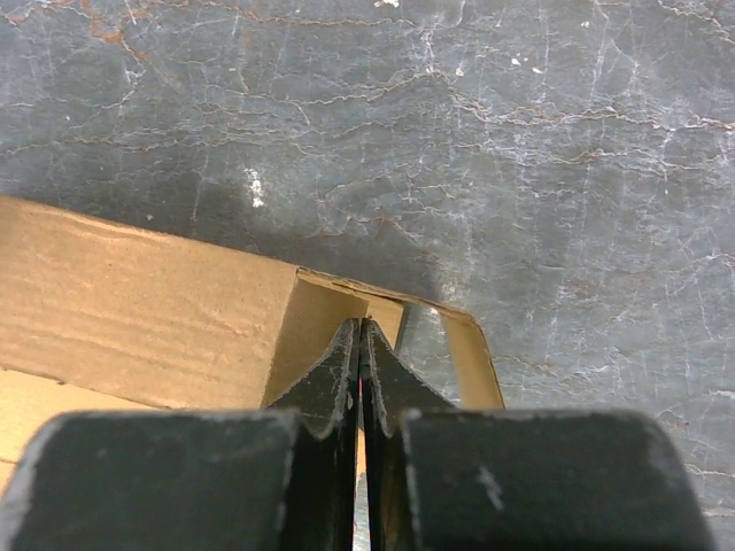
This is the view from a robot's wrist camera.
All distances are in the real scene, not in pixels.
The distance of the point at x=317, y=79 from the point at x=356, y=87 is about 1.9 centimetres.
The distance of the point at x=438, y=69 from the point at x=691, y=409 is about 20.6 centimetres.
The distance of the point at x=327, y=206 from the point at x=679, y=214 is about 16.6 centimetres.
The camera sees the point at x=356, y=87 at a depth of 21.0 centimetres.
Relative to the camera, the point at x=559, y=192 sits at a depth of 21.0 centimetres.
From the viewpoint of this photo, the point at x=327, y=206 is 21.8 centimetres away.
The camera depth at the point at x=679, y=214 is 20.8 centimetres.
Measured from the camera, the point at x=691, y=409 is 21.9 centimetres away.
